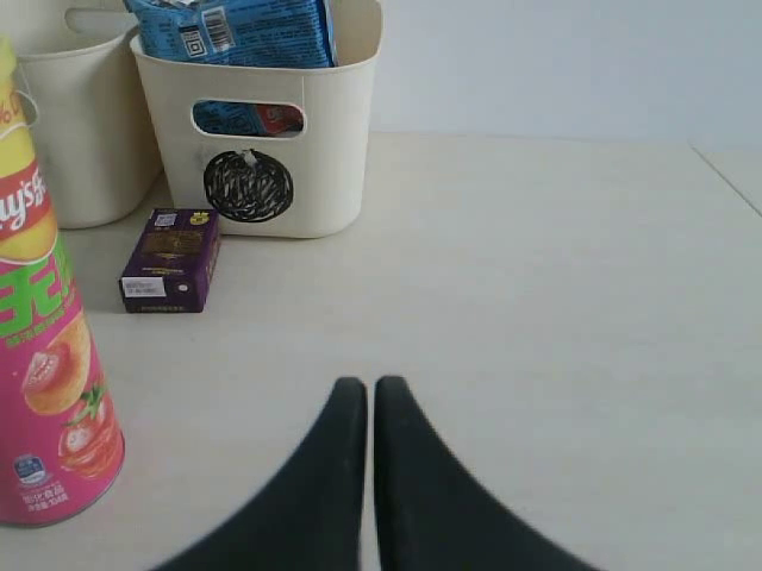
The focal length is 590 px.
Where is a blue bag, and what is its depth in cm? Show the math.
Pixel: (232, 29)
Edge pixels: (139, 34), (332, 34)
Size in the image = 332 - 139 = 193 px
Real size ≈ 13.8 cm
Distance = focal length * real size / size in the image = 590 * 13.8 / 193 = 42.2 cm
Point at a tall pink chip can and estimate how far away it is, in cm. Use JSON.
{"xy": [42, 358], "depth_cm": 22.7}
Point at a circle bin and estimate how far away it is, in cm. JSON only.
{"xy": [347, 143], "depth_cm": 43.3}
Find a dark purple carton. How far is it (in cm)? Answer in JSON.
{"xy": [173, 261], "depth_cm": 39.7}
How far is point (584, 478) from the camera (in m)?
0.305
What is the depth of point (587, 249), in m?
0.479
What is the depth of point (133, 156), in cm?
47.6
